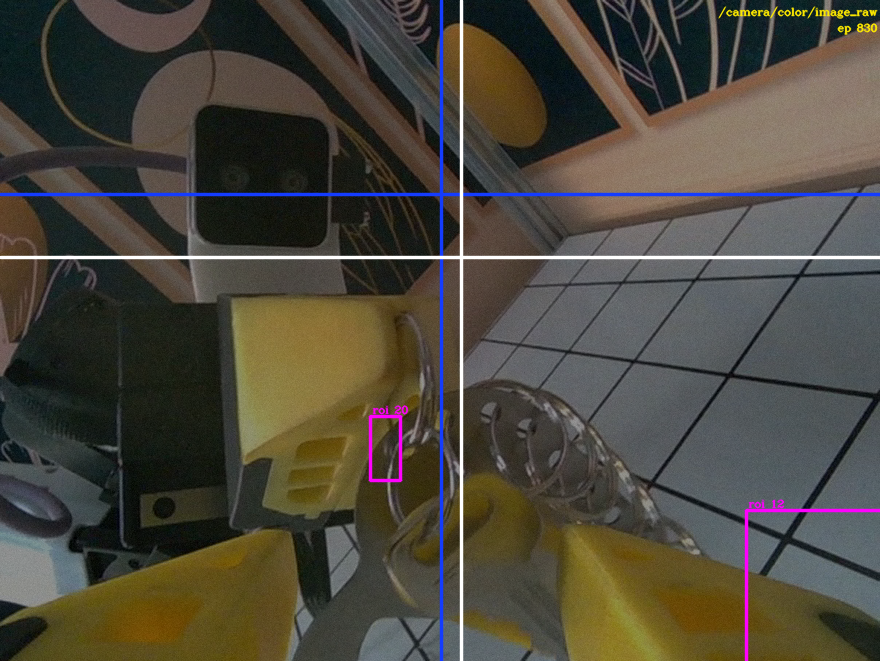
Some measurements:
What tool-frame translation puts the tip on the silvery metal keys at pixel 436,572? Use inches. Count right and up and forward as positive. [+0.1, -0.4, +0.2]
